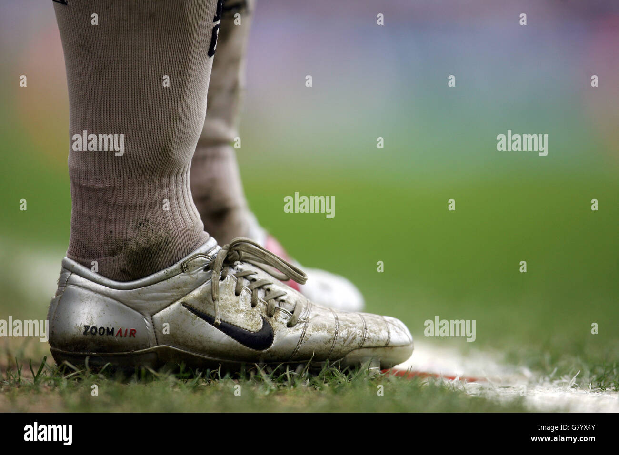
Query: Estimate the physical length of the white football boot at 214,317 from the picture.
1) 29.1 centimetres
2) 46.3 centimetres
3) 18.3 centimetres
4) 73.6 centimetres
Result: 1)
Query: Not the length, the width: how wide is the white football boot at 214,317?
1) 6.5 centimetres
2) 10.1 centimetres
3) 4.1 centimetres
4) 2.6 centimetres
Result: 2)
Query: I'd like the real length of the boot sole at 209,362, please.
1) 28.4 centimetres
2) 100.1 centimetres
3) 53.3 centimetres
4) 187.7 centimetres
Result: 1)
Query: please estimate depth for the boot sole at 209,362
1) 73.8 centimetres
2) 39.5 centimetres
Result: 1)
